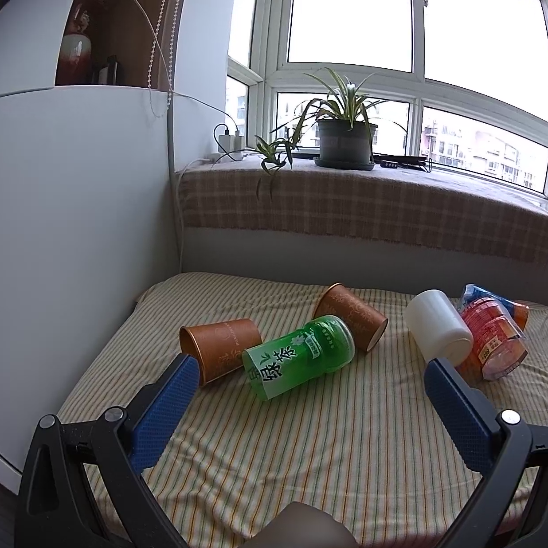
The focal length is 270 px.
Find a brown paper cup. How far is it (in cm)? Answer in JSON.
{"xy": [218, 345], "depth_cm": 27.4}
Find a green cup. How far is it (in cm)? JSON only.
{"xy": [321, 347], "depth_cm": 28.3}
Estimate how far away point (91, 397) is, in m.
0.24
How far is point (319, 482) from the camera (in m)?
0.20
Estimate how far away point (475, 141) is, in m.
1.05
